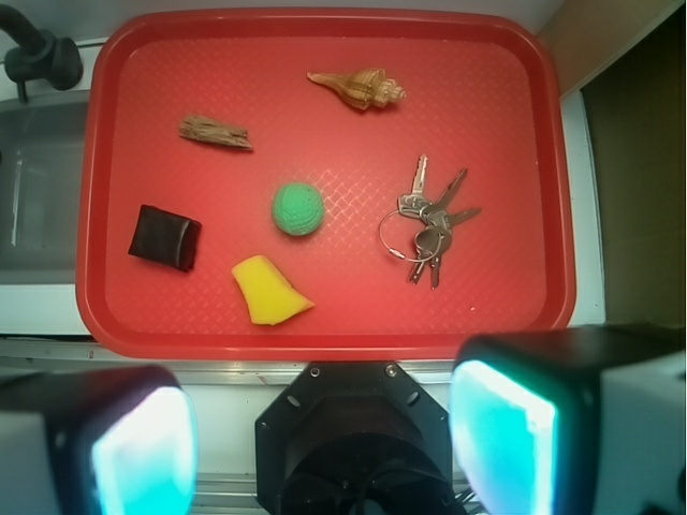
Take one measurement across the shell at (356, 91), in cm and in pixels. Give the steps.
Physical span ≈ 3.1 cm
Edges: (355, 72), (357, 108)
Span in pixels = sqrt((357 - 355)^2 + (108 - 72)^2) = 36 px
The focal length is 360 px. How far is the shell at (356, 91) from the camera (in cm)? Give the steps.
Distance from the camera = focal length * physical span / span in pixels = 360 * 3.1 / 36 = 31.0 cm
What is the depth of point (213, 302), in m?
0.284
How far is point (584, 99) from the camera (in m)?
0.302
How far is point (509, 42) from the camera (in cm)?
29.6
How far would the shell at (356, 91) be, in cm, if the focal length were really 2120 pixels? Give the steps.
Distance from the camera = focal length * physical span / span in pixels = 2120 * 3.1 / 36 = 182.6 cm
